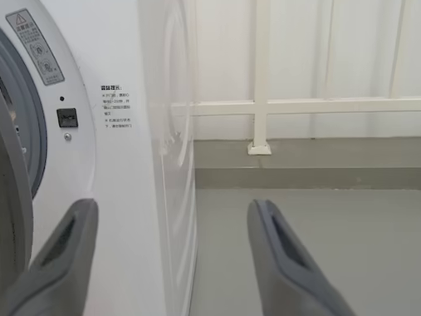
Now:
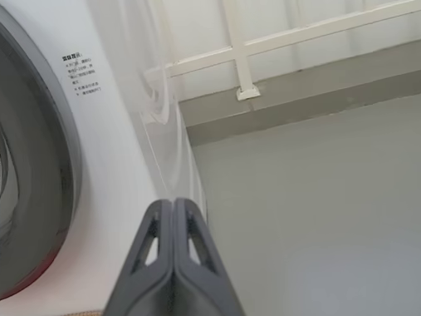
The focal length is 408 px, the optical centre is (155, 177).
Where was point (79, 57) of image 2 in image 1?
[118, 90]
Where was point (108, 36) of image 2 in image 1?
[151, 75]
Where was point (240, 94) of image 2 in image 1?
[251, 148]
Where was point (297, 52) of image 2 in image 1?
[315, 121]
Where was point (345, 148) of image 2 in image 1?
[344, 227]
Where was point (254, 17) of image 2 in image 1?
[281, 78]
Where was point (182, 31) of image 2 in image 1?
[209, 74]
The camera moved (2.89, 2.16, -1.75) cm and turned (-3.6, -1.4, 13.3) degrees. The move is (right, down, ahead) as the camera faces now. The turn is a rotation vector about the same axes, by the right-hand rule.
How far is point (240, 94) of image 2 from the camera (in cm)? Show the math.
Same point in image 1: (251, 148)
Lens distortion: small
Without the rotation = (251, 148) rotated by (3.6, 1.4, -13.3) degrees = (250, 99)
Disparity in x = 250 - 240 = 10 px
Pixels from centre = 250 - 155 = 95 px
Depth = (focal length * move right - pixels from centre * move ahead) / disparity = (408 * 2.89 - 95 * (-1.75)) / 10 = (1179.12 - (-166.25)) / 10 = 1345.37 / 10 = 134.5 cm
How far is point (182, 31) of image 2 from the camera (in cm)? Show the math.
Same point in image 1: (209, 74)
Lens distortion: small
Without the rotation = (209, 74) rotated by (3.6, 1.4, -13.3) degrees = (191, 35)
Disparity in x = 191 - 182 = 9 px, too small to triangulate
Estimated depth: about 139.9 cm
